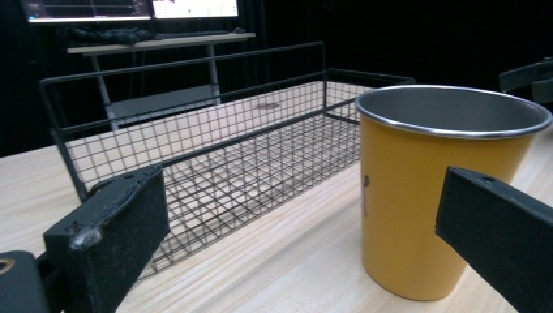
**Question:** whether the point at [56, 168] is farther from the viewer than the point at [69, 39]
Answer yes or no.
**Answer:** No.

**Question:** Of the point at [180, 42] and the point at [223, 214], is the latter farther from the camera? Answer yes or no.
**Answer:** No.

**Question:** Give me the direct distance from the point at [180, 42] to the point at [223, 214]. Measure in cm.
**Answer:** 155 centimetres.

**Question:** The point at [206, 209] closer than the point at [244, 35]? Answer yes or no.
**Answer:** Yes.

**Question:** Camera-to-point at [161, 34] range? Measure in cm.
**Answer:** 163 centimetres.

